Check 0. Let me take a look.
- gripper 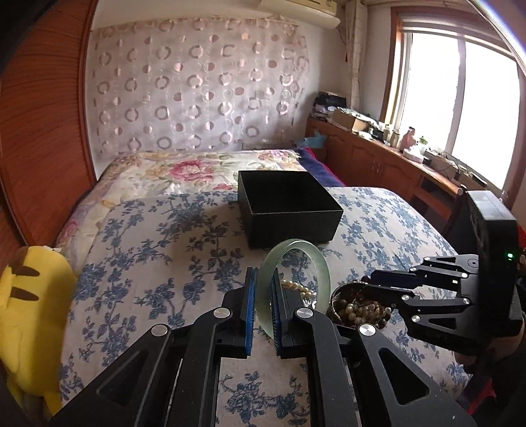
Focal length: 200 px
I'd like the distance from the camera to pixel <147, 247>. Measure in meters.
around 0.24 metres

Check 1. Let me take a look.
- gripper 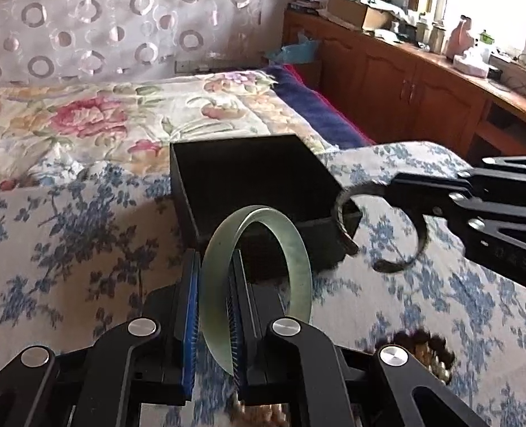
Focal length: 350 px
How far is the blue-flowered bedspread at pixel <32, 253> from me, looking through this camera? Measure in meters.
around 0.24 metres

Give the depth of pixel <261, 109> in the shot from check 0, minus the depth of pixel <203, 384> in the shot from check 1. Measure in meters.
1.70 metres

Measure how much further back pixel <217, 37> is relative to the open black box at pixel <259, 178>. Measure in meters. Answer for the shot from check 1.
around 1.62 metres

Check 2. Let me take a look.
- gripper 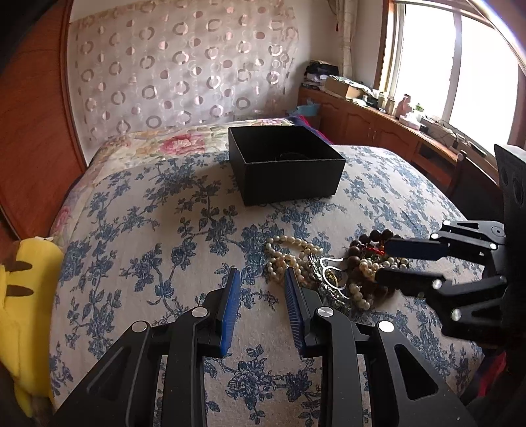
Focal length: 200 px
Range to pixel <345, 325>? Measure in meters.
around 0.07 metres

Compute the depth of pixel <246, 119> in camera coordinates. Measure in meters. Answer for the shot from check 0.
around 1.92 metres

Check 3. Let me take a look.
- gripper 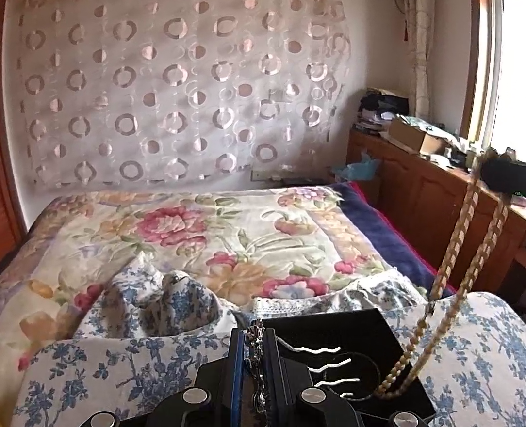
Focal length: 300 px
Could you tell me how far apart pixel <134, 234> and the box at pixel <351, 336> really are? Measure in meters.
around 0.93 metres

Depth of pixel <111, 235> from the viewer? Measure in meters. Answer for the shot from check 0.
around 0.25 metres

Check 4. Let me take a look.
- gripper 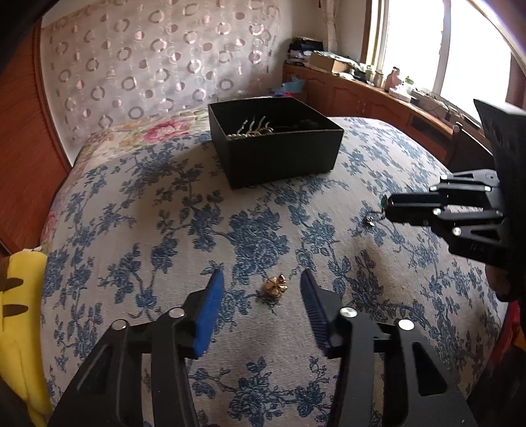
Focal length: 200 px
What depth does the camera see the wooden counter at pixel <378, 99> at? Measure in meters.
around 1.04 metres

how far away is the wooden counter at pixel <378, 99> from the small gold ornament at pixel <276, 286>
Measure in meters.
around 1.52 metres

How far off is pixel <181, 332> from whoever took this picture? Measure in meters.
around 0.07 metres

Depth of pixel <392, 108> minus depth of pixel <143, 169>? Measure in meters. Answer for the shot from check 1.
around 0.76 metres

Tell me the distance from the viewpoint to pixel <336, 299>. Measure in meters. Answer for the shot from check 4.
around 0.08 metres

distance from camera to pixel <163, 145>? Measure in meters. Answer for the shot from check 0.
around 1.79 metres

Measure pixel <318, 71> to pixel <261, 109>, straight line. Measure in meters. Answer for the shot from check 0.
around 0.86 metres

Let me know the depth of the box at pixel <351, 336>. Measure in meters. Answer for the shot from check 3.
around 0.26 metres

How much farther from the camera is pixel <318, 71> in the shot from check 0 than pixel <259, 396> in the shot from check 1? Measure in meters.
1.69 metres

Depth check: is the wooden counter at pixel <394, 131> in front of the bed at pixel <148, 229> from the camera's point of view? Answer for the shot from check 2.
no

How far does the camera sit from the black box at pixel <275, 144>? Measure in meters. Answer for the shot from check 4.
around 0.18 metres

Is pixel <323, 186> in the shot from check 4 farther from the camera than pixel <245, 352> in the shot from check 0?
yes

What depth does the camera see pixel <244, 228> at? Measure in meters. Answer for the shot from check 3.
around 1.10 metres

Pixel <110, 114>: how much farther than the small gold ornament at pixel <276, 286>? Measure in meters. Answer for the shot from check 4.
around 1.16 metres

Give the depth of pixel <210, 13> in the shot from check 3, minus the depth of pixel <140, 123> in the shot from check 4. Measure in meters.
0.56 metres

